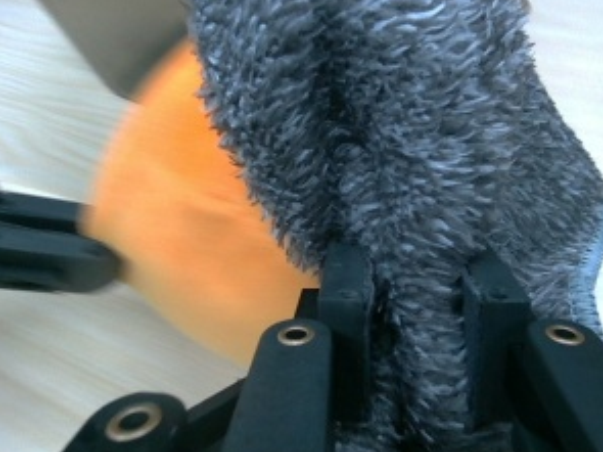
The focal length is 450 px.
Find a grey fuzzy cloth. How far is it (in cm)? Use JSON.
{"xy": [399, 140], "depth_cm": 8.3}
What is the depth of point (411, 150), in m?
0.08
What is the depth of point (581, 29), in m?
0.33
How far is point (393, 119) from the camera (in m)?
0.08
